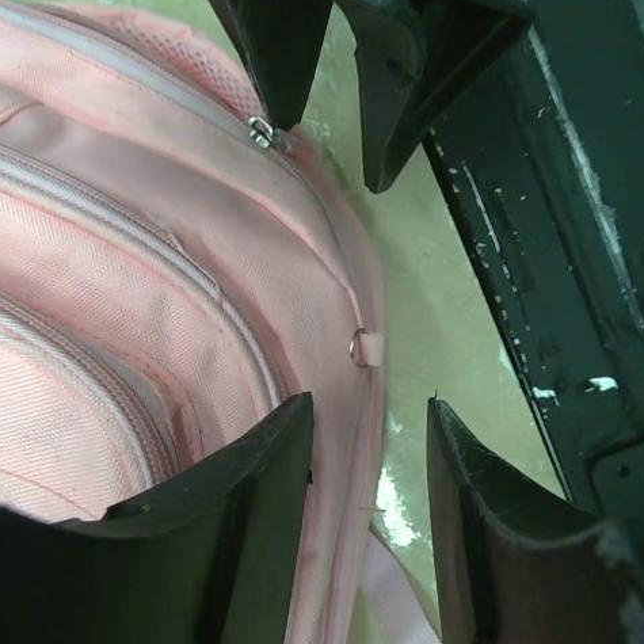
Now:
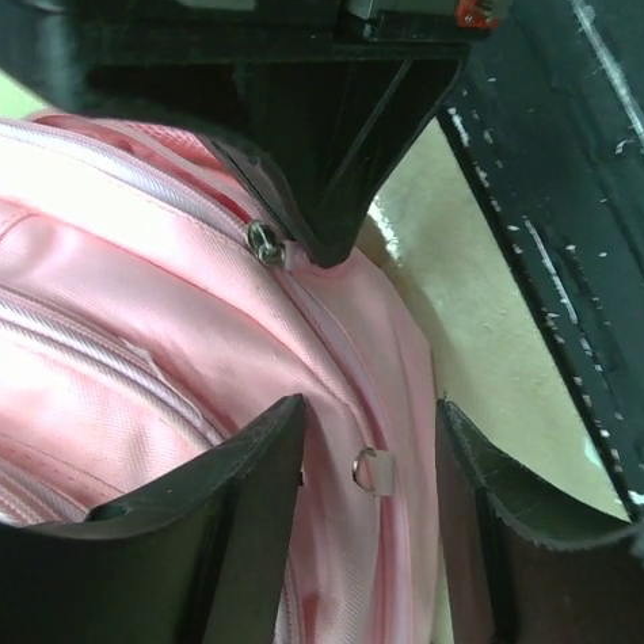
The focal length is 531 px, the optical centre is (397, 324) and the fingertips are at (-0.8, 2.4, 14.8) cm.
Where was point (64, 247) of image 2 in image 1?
[76, 136]
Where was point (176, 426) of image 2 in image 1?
[195, 295]
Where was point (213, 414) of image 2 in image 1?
[229, 285]
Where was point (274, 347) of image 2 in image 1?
[286, 234]
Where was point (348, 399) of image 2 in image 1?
[347, 284]
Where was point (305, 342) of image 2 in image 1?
[315, 233]
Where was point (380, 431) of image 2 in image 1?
[371, 314]
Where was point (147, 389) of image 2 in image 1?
[167, 259]
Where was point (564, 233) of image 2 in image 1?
[493, 179]
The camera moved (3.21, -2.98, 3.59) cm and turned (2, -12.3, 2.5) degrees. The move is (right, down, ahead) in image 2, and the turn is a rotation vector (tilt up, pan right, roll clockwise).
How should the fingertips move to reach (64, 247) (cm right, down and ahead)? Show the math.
Same point in image 1: (76, 136)
Lens distortion: small
Without the rotation = (76, 136) rotated by (-2, 12.3, -2.5) degrees = (212, 184)
Shift in x = 212 - 64 = 148 px
Pixels from centre = 212 - 397 = -185 px
Depth = (focal length * move right - pixels from centre * move ahead) / shift = (531 * 3.21 - (-185) * 3.59) / 148 = (1704.51 - (-664.15)) / 148 = 2368.66 / 148 = 16.0 cm
Right of the camera = (x - centre x) * depth / focal length = (64 - 397) * 16.0 / 531 = -10.0 cm
Down from the camera = (y - centre y) * depth / focal length = (247 - 324) * 16.0 / 531 = -2.3 cm
From the fingertips = (right, down, depth) - fingertips = (-10.0, -2.3, 16.0) - (-0.8, 2.4, 14.8) = (-9.2, -4.7, 1.2) cm
Between the fingers? no
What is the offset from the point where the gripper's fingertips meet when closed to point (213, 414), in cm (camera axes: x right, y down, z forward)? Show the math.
Same point in image 1: (229, 285)
Lens distortion: small
Without the rotation = (229, 285) rotated by (-2, 12.3, -2.5) degrees = (347, 310)
Shift in x = 347 - 213 = 134 px
Pixels from centre = 347 - 397 = -50 px
Depth = (focal length * move right - pixels from centre * move ahead) / shift = (531 * 3.21 - (-50) * 3.59) / 134 = (1704.51 - (-179.5)) / 134 = 1884.01 / 134 = 14.1 cm
Right of the camera = (x - centre x) * depth / focal length = (213 - 397) * 14.1 / 531 = -4.9 cm
Down from the camera = (y - centre y) * depth / focal length = (414 - 324) * 14.1 / 531 = 2.4 cm
From the fingertips = (right, down, depth) - fingertips = (-4.9, 2.4, 14.1) - (-0.8, 2.4, 14.8) = (-4.1, 0.0, -0.7) cm
Between the fingers? maybe
